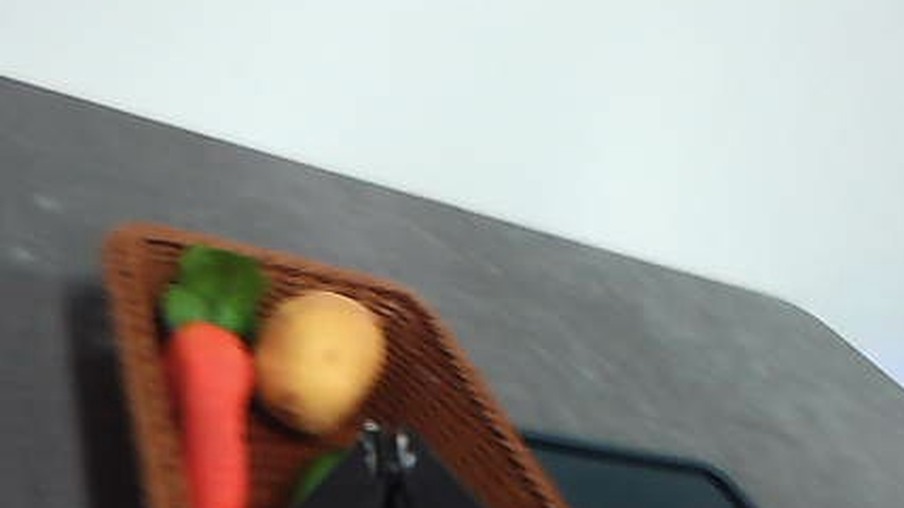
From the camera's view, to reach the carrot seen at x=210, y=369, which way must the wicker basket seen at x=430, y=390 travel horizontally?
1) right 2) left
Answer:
2)
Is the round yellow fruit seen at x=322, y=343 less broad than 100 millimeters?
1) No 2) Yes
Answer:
2)
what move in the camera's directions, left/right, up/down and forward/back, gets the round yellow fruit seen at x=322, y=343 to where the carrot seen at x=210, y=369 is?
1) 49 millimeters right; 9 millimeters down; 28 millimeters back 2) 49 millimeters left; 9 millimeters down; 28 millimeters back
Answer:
2)
